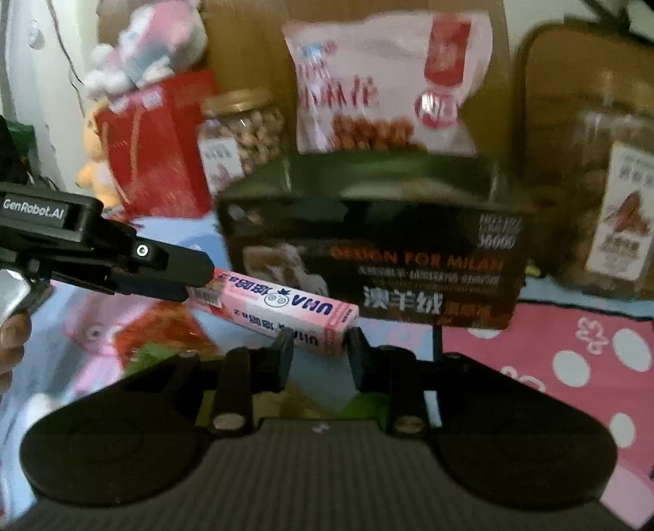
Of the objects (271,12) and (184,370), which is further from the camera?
(271,12)

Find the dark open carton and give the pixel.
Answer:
(368, 262)

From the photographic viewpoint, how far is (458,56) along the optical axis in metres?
0.227

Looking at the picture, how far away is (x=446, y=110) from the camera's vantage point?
0.235 m

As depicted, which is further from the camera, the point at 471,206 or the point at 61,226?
the point at 471,206

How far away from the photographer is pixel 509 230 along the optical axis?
13.2 cm

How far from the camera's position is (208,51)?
14.12 inches

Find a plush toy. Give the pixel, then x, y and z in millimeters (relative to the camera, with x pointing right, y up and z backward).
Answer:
[147,53], at (-224, 273, -277)

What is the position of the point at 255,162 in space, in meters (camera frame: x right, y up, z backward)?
(-0.070, 0.109, -0.312)

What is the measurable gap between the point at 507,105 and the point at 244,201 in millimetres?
292

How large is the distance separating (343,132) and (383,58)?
9.0cm

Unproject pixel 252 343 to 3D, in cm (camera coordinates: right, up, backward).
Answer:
(-4.3, -5.1, -18.7)

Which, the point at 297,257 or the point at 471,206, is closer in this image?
the point at 471,206

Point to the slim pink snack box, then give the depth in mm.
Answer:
(286, 309), 144 mm

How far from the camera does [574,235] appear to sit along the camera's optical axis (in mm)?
165

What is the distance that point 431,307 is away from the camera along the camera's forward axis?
173mm

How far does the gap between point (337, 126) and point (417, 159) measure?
9.1 centimetres

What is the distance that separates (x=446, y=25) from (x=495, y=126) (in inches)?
4.81

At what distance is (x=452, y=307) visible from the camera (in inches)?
6.61

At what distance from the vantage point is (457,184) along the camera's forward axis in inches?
9.32
